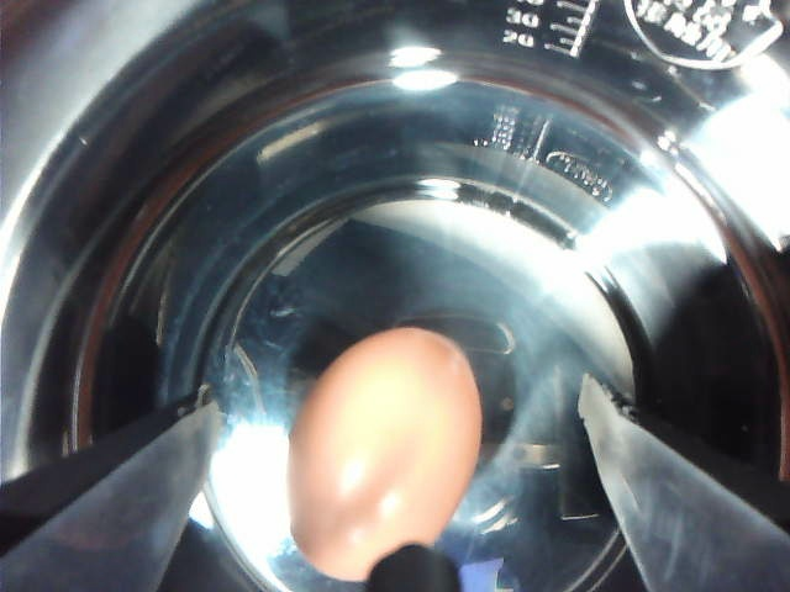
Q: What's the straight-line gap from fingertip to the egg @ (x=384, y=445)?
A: about 2.4 cm
